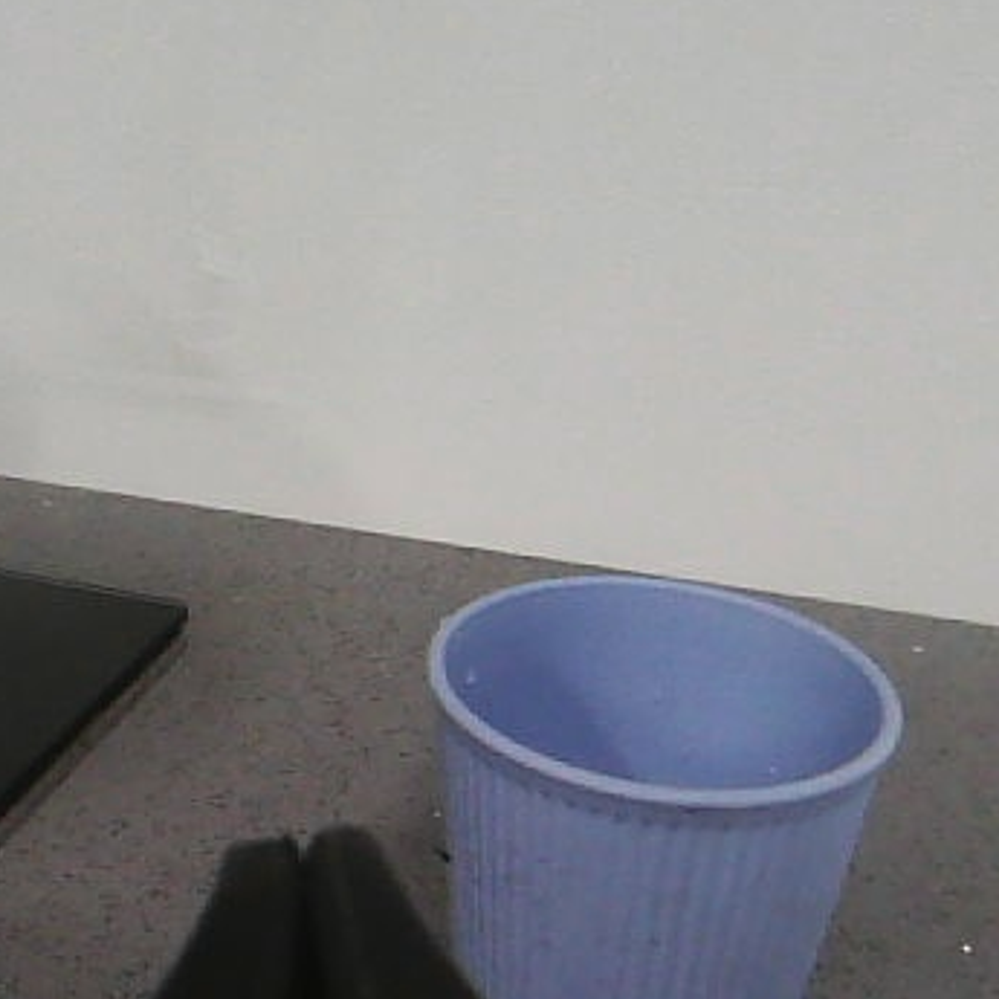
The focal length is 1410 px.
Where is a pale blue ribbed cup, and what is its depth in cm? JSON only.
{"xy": [664, 745], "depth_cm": 30.2}
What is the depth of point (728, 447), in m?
0.535
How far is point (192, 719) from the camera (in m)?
0.450
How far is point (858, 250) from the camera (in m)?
0.497
